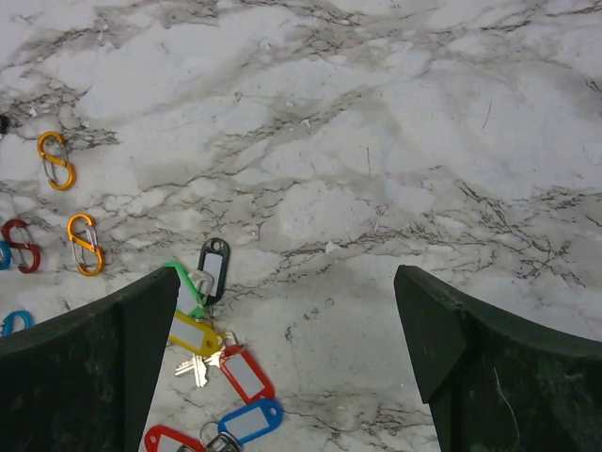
Prompt: Camera-to-marble table at column 376, row 141 range?
(A) 141 mm
(B) 256 mm
(C) 462 mm
Response: (B) 256 mm

Prompt: Tell me if point column 234, row 134 is farther away than point column 535, row 165.
(A) No
(B) Yes
Response: (B) Yes

Prompt: So how far away from us is point column 19, row 46 in this picture?
(A) 84 mm
(B) 322 mm
(C) 206 mm
(D) 131 mm
Response: (B) 322 mm

Prompt: please estimate depth for the red clip at column 21, row 245
(A) 295 mm
(B) 163 mm
Response: (A) 295 mm

Prompt: Checking: how far is the keys at column 227, row 362 from my camera right now?
(A) 2410 mm
(B) 1143 mm
(C) 257 mm
(D) 542 mm
Response: (C) 257 mm

Prompt: Point column 119, row 389 is how far from the camera?
(A) 100 mm
(B) 50 mm
Response: (A) 100 mm

